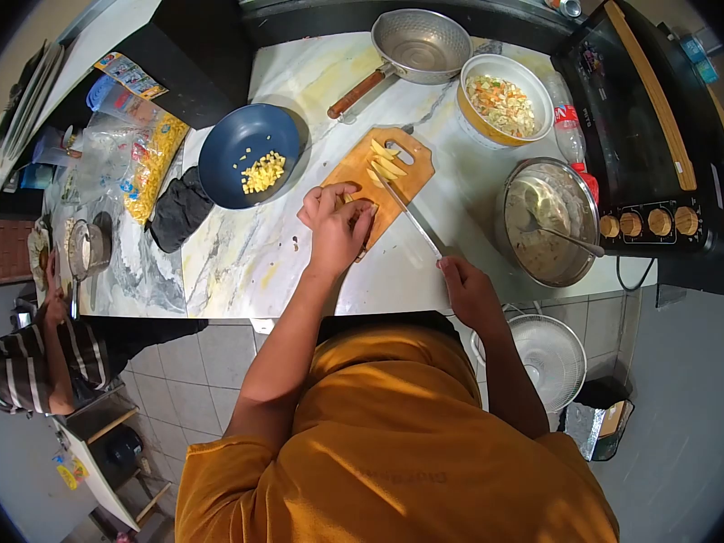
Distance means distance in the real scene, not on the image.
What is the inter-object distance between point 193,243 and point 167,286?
0.118 metres

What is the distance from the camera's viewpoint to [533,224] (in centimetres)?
43.5

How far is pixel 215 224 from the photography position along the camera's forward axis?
0.476 metres

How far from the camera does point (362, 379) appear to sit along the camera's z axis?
0.335 m

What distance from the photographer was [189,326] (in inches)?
45.32

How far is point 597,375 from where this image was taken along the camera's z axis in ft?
4.314

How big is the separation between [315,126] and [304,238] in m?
0.210

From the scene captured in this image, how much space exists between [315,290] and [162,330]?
0.901m

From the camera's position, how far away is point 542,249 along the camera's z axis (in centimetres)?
43.5

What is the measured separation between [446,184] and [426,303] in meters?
0.210

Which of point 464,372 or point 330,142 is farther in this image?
point 330,142

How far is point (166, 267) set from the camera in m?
0.489

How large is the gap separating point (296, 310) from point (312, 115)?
355 millimetres

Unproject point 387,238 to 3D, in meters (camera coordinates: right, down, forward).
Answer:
(0.043, -0.055, 0.468)

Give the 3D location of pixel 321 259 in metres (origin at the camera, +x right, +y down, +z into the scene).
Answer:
(-0.057, -0.017, 0.392)

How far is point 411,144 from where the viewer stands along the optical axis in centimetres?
43.9

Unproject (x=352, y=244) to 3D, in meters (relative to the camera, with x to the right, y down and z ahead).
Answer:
(-0.013, -0.039, 0.399)

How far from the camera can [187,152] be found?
472 mm

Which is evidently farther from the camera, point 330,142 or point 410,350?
point 330,142

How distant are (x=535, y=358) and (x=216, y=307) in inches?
46.14
